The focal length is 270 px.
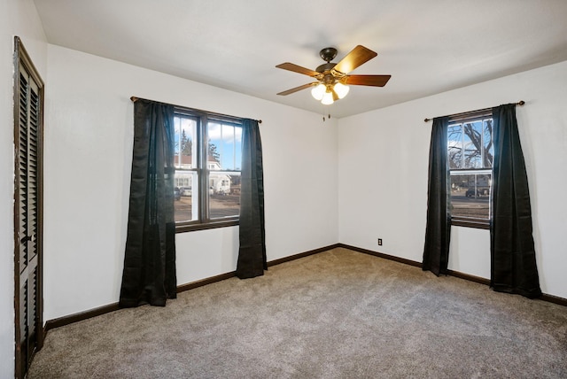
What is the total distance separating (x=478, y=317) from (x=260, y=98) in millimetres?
3670

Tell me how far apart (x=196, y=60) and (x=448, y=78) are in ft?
9.54

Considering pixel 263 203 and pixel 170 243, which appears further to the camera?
pixel 263 203

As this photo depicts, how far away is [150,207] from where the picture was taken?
2824mm

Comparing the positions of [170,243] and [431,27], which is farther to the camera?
[170,243]

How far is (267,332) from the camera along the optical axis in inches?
93.0

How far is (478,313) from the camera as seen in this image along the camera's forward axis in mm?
2668

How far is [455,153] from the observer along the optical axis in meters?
3.75

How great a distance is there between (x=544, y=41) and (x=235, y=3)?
2697 millimetres

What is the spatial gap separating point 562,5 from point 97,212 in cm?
417

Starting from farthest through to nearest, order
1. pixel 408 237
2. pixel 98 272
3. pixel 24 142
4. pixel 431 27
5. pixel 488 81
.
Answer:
1. pixel 408 237
2. pixel 488 81
3. pixel 98 272
4. pixel 431 27
5. pixel 24 142

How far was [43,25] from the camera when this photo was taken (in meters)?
2.12

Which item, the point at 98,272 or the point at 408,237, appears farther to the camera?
the point at 408,237

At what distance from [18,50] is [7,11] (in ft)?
0.64

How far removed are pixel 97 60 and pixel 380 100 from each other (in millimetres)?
3576

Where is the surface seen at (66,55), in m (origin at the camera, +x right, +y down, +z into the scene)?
(-2.00, -1.24, 2.48)

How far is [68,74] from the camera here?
249 centimetres

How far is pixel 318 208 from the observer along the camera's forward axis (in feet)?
15.8

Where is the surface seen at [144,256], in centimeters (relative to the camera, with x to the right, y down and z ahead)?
(-145, 70, 280)

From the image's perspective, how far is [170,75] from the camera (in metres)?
3.09

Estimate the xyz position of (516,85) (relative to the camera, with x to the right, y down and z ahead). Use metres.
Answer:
(2.69, -1.20, 3.10)

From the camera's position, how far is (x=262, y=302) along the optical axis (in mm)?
2936

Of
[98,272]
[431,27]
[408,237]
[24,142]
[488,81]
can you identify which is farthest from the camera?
[408,237]
